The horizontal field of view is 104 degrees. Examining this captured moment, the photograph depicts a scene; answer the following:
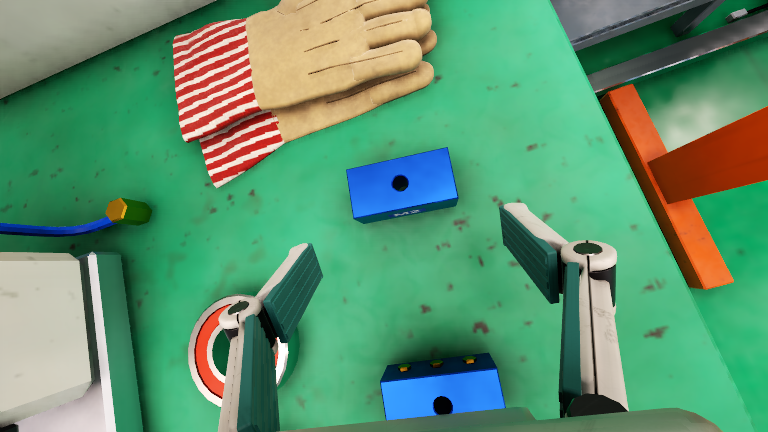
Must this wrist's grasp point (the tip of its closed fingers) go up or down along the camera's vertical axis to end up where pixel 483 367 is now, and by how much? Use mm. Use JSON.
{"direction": "down", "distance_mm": 82}

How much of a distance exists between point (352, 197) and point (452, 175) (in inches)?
3.03

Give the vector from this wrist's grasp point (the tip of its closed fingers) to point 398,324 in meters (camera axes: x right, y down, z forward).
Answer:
(0.000, 0.069, 0.078)

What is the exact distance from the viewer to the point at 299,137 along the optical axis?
287 mm

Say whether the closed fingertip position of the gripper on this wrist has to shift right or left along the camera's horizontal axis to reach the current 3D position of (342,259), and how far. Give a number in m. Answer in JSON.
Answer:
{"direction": "left", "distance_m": 0.048}

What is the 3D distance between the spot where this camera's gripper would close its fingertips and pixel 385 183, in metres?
0.076

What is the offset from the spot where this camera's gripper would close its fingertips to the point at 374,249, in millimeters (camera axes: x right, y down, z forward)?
(-20, 9, 90)

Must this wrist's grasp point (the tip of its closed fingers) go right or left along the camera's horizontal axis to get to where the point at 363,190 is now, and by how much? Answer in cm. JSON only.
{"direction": "left", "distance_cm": 2.8}

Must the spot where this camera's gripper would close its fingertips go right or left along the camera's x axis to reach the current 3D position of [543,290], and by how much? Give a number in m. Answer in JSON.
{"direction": "right", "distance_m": 0.054}

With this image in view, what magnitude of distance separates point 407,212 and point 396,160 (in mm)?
41

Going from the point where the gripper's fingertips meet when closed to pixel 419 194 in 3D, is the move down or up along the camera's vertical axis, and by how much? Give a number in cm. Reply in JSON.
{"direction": "up", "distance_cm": 3.6}

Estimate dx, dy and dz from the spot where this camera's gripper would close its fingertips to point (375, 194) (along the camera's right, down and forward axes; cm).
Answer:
(-1.9, -3.6, 6.0)

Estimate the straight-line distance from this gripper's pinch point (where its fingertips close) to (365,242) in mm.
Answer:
96

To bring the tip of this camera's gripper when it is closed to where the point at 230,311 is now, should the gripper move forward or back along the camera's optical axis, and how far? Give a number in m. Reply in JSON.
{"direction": "back", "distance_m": 0.044}

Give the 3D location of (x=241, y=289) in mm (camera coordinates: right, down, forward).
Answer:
(-130, 67, 277)

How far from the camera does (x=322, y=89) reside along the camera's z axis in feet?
0.883

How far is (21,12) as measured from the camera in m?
0.283

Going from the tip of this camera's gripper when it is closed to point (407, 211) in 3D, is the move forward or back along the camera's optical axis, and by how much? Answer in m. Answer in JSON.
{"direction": "forward", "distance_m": 0.065}

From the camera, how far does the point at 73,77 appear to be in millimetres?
350

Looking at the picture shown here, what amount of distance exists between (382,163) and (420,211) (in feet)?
0.162
